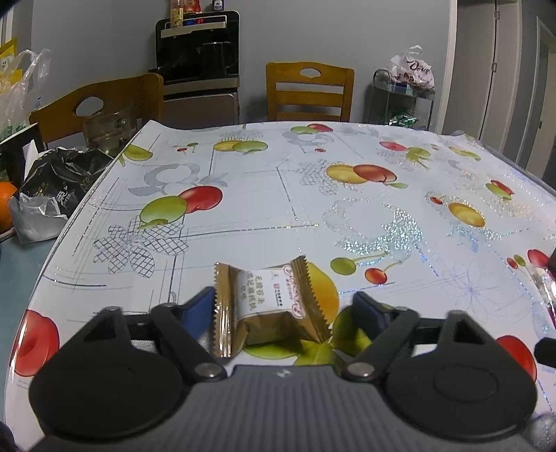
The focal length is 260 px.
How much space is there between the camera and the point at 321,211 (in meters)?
0.251

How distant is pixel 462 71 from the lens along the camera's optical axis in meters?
1.678

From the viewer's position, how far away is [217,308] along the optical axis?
0.131m

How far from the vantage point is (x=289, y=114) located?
1150 millimetres

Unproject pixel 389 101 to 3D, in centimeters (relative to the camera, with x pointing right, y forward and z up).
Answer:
(57.6, 119.4, 71.0)

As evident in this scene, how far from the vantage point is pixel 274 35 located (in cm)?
100.8

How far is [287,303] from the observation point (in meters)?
0.131

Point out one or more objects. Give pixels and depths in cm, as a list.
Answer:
- brown wrapped pastry (275, 308): 12.7 cm

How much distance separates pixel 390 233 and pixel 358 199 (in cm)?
6.2

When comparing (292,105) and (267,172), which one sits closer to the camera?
(267,172)

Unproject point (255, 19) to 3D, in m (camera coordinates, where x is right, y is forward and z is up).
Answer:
(-0.133, 0.943, 1.042)

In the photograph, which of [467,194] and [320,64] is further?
[320,64]

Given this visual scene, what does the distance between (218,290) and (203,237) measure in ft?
0.286

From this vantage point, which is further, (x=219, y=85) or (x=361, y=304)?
(x=219, y=85)

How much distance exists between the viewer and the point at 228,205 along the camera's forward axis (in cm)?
25.4

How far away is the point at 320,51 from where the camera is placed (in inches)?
42.63

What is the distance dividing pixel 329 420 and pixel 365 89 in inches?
60.01

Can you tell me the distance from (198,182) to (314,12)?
1.261 meters
